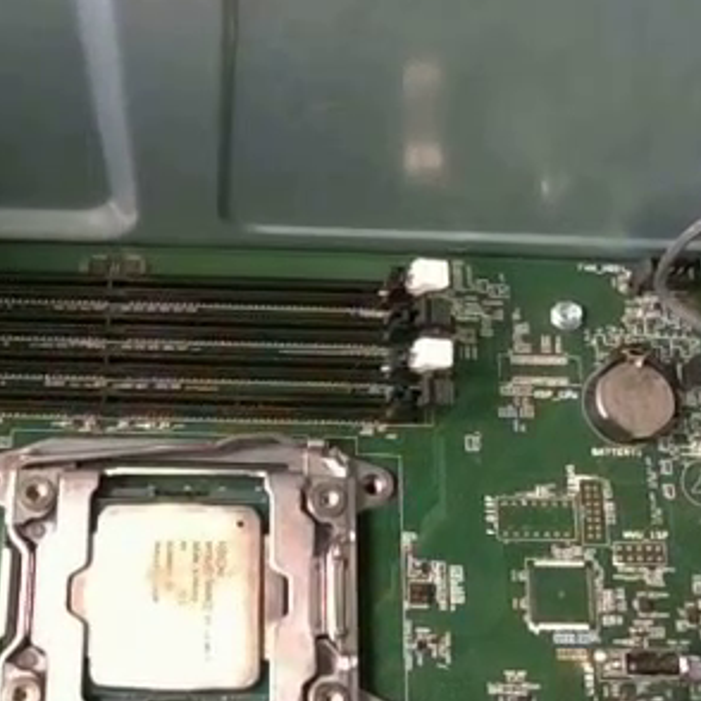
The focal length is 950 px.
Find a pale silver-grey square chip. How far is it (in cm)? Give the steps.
Location: (175, 590)
Edge pixels: (168, 501), (168, 692)
Apparent span = 692 − 501 = 191 px
Physical span ≈ 4.3 cm
Depth = focal length × physical span ÷ apparent span = 950 × 4.3 ÷ 191 = 21.4 cm
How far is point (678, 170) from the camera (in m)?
0.213
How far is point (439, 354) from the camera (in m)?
0.224
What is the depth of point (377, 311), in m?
0.244
